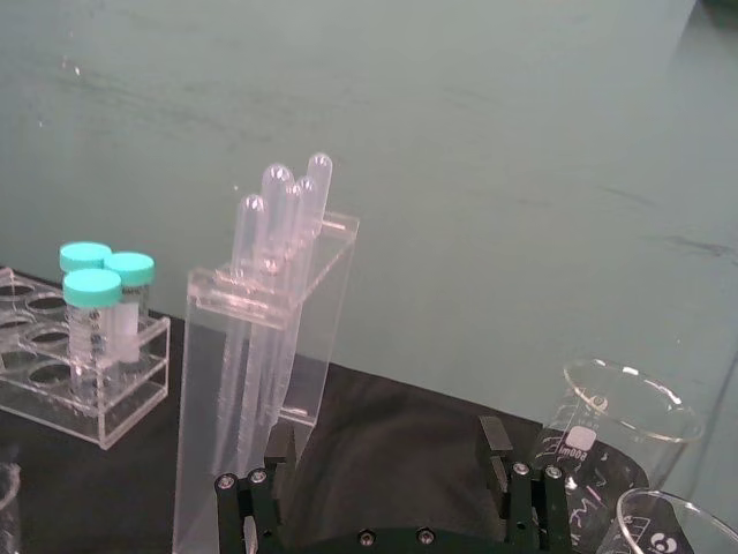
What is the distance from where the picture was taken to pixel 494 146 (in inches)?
27.62

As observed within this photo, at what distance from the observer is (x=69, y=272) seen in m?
0.33

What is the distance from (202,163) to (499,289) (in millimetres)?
573

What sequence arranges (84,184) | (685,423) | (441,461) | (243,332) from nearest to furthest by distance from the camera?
(243,332) → (685,423) → (441,461) → (84,184)

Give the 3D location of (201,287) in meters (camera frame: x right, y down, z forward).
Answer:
(-0.070, 0.004, 0.191)

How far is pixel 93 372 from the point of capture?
1.016 feet

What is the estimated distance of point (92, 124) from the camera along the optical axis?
0.82 metres

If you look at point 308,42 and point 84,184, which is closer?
point 308,42

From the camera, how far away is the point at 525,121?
68.1 centimetres

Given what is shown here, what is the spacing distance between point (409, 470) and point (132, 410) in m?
0.23

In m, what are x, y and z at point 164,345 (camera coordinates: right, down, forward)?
(-0.175, 0.058, 0.390)

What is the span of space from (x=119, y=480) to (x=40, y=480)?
0.152ft

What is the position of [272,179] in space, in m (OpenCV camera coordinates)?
(-0.043, -0.045, 0.205)

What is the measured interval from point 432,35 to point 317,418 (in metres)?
0.57

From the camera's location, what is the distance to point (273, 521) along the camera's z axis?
0.384ft

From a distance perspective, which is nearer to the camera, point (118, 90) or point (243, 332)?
point (243, 332)

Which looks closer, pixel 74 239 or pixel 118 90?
pixel 118 90

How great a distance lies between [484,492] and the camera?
1.171 ft

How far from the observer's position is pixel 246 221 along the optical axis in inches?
7.65

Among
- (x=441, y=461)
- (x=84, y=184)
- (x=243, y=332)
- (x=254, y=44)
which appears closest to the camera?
(x=243, y=332)

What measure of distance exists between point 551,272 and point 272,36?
0.59 metres

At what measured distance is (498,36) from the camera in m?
0.65

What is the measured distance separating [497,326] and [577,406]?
1.630 feet
